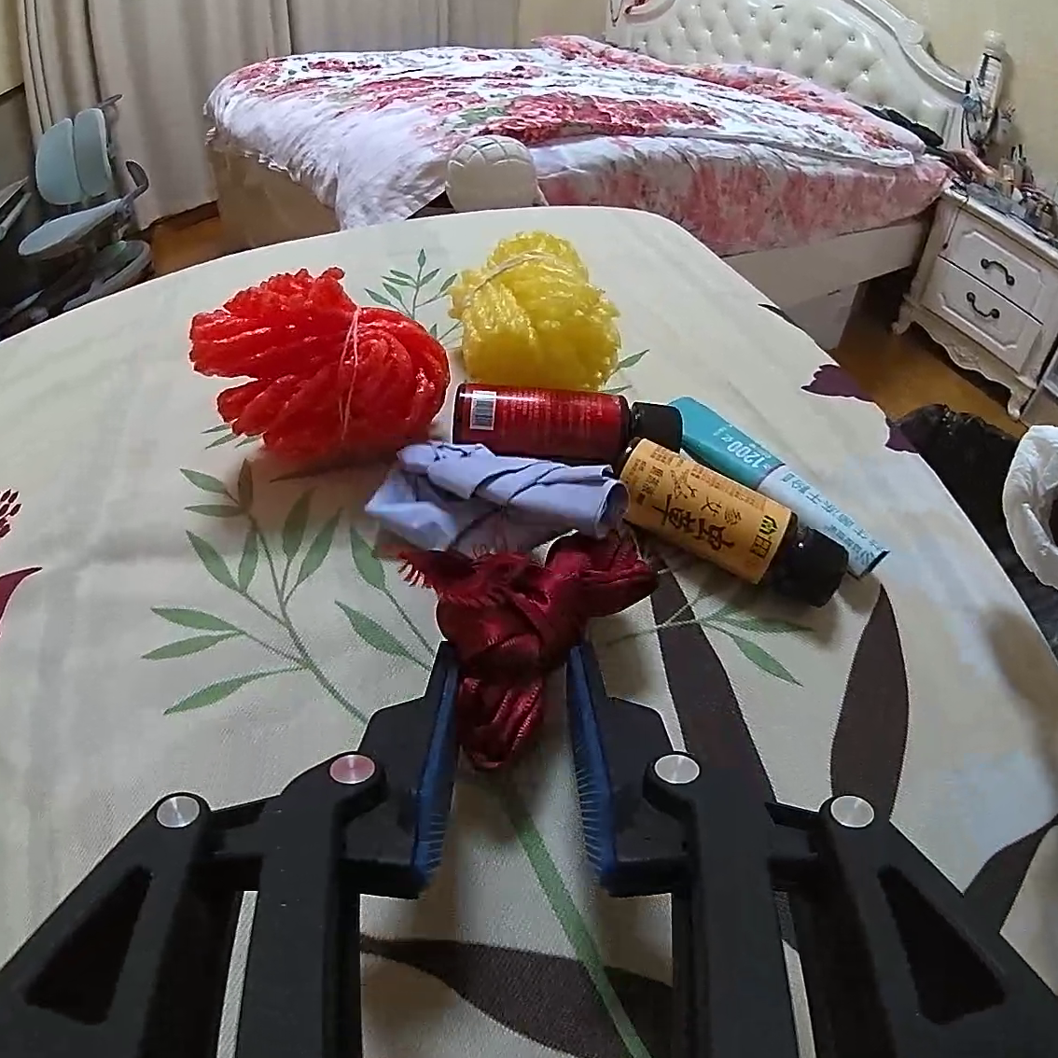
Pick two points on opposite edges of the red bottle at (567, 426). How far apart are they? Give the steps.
True size ≈ 6.9 cm
Endpoints: (454, 418), (681, 434)
Size in pixels = √((681 − 454)² + (434 − 418)²) = 228 px
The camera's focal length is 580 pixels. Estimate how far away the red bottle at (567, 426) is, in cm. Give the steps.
Distance from the camera = focal length × true size / size in pixels = 580 × 6.9 / 228 = 17.6 cm
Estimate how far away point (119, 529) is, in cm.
16.1
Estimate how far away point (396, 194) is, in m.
0.523
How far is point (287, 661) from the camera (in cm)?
13.4
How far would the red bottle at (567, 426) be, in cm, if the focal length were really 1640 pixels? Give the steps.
Distance from the camera = focal length × true size / size in pixels = 1640 × 6.9 / 228 = 49.6 cm
